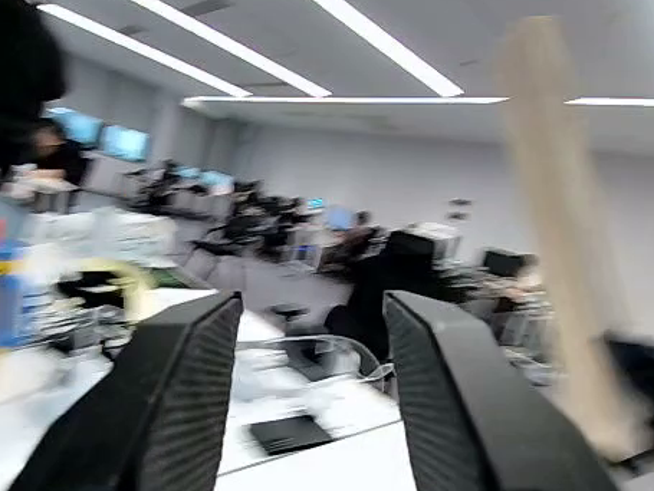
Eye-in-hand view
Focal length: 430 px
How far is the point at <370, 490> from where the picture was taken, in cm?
57.9 cm
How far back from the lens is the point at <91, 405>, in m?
0.060 m
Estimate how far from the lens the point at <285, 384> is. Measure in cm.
79.5 cm
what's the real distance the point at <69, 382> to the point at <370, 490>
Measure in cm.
43.7 cm
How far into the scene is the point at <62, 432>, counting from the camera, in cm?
5.7 cm
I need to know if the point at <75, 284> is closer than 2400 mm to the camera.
yes
